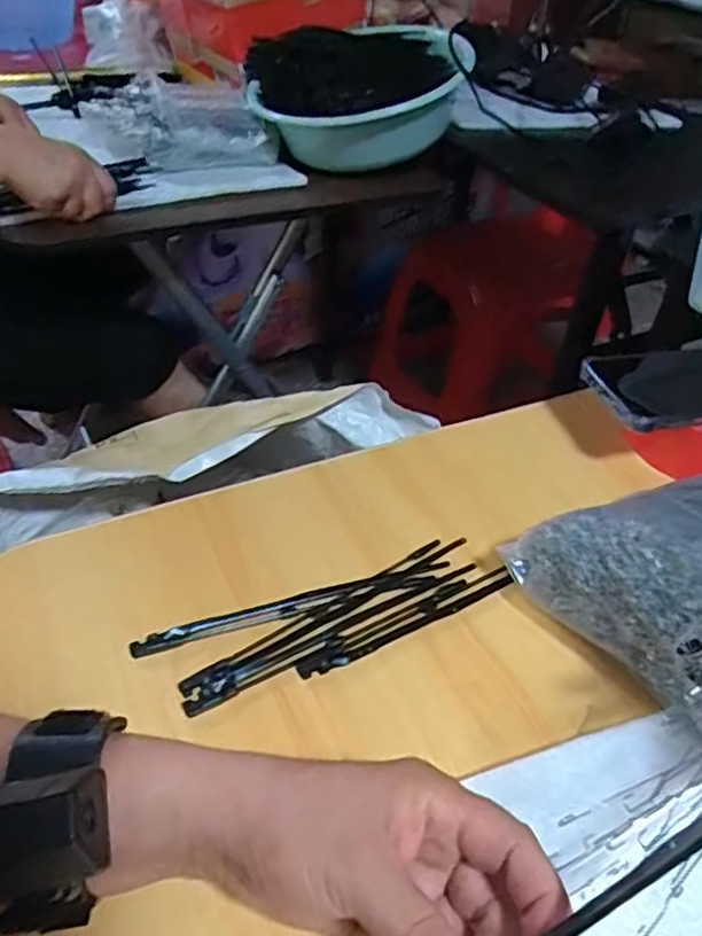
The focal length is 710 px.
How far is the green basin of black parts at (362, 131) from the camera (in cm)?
94.2
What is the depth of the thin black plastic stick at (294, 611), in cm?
40.7
